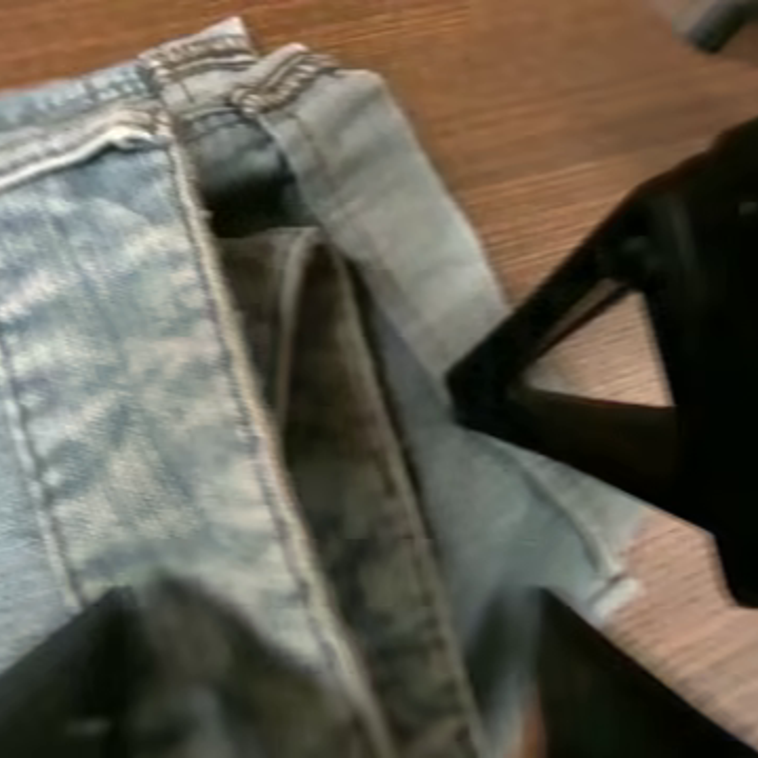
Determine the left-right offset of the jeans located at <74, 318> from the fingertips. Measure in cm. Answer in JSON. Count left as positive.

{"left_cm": 4.3}

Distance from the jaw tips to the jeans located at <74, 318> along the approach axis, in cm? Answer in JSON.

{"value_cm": 3.6}

